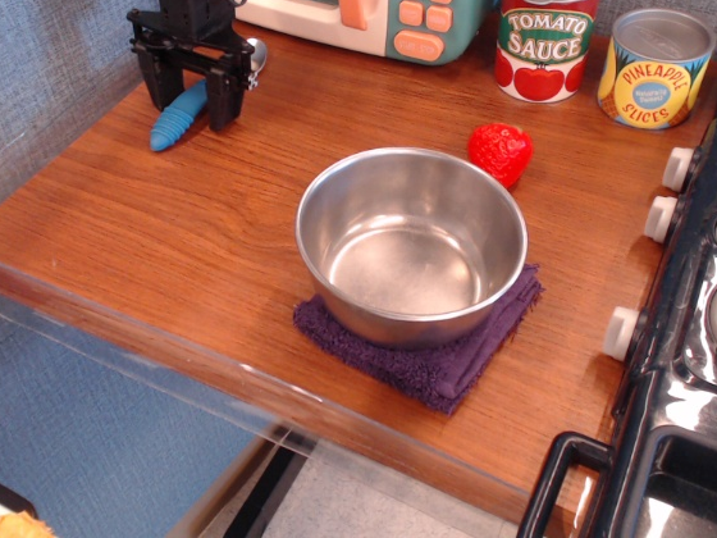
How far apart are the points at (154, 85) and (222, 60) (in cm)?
6.4
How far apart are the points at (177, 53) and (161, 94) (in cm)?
3.7
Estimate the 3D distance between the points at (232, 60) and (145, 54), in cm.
6.8
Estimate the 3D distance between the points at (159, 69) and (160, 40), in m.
0.02
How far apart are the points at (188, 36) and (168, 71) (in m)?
0.06
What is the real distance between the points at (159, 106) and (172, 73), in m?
0.03
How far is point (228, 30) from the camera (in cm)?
52.5
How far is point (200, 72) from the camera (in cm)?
53.3
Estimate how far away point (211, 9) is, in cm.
51.5
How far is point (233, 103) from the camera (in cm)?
54.8
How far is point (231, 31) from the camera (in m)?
0.52
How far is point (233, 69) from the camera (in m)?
0.52
